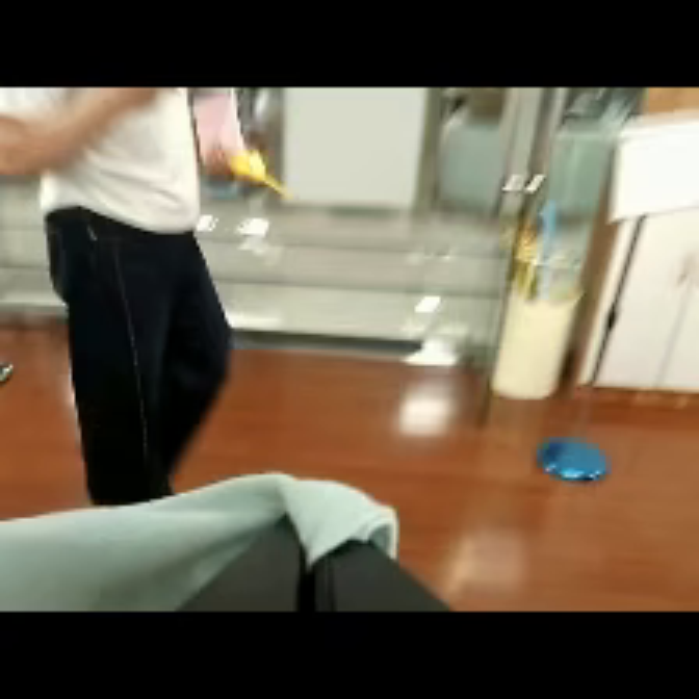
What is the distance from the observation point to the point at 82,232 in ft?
4.536

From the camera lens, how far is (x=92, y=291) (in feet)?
4.664

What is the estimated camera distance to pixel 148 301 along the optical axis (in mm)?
1483

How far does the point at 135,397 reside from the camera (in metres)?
1.544

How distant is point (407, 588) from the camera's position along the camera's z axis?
143mm

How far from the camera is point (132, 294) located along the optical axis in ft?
4.771

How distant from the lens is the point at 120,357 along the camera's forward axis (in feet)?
4.891

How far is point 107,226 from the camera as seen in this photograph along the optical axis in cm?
139.2
